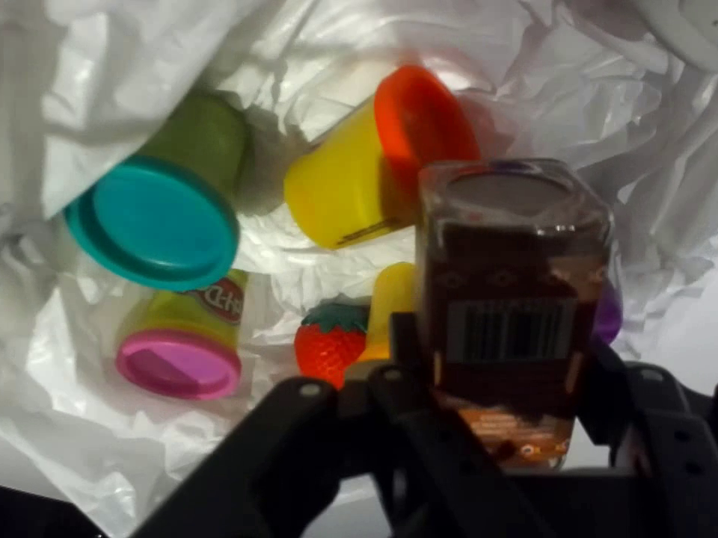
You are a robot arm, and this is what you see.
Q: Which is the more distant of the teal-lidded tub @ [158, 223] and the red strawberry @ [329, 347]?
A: The red strawberry.
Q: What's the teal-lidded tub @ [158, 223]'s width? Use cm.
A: 4.1 cm.
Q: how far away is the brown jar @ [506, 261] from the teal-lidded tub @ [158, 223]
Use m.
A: 0.107 m.
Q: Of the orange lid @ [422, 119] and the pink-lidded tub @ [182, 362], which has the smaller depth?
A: The orange lid.
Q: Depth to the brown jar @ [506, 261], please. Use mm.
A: 119 mm.
